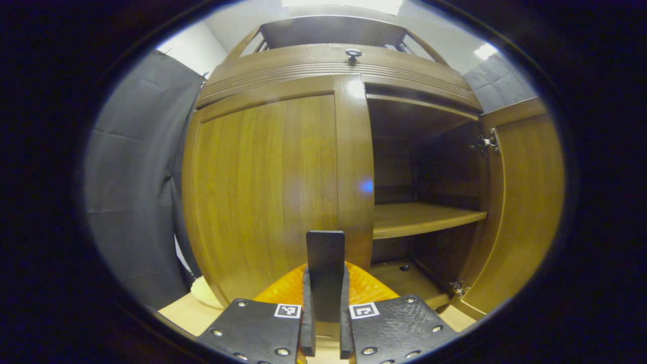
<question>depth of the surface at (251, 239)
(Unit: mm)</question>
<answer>I'd say 143 mm.</answer>
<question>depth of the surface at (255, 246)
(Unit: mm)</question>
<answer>I'd say 142 mm.</answer>
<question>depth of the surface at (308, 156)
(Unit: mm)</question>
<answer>I'd say 148 mm.</answer>
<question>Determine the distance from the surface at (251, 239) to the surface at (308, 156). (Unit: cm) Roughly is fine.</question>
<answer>That's roughly 11 cm.</answer>
